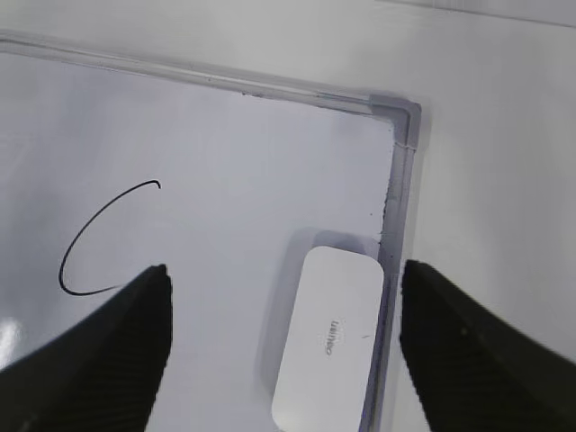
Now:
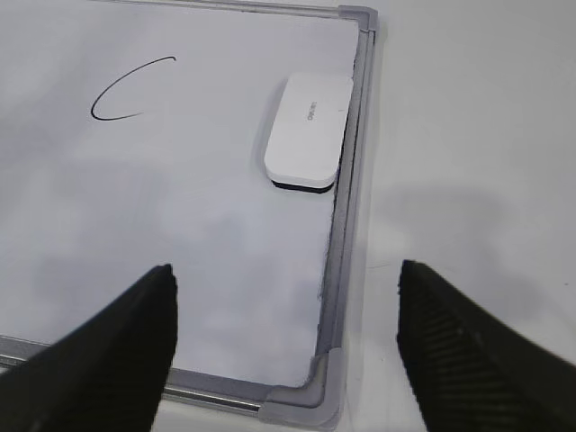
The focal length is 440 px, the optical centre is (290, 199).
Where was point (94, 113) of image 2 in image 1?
[63, 282]
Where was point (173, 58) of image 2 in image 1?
[156, 182]
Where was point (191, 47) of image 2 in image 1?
[179, 163]
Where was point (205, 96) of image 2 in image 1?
[199, 257]
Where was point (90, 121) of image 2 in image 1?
[59, 294]
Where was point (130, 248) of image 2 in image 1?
out of view
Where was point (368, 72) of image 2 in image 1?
[403, 226]
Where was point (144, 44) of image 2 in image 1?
[118, 154]
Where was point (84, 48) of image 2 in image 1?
[41, 157]
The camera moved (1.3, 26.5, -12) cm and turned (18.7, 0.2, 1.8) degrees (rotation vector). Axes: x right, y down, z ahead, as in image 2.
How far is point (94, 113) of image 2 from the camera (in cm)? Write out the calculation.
Same point in image 1: (63, 282)
Lens distortion: small
With the camera's turn undone = (63, 282) rotated by (-18.7, -0.2, -1.8) degrees = (37, 456)
Shift in y = 456 - 113 = 343 px
Pixels from centre = 456 - 199 = 257 px
Depth = (focal length · move down - pixels from centre · move ahead) / shift = (440 · 26.5 - 257 · (-12)) / 343 = (11660 - (-3084)) / 343 = 14744 / 343 = 43.0 cm
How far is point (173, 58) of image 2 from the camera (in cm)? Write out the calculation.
Same point in image 1: (156, 182)
Lens distortion: small
With the camera's turn undone = (156, 182) rotated by (-18.7, -0.2, -1.8) degrees = (150, 334)
Shift in y = 334 - 58 = 276 px
Pixels from centre = 334 - 199 = 135 px
Depth = (focal length · move down - pixels from centre · move ahead) / shift = (440 · 26.5 - 135 · (-12)) / 276 = (11660 - (-1620)) / 276 = 13280 / 276 = 48.1 cm
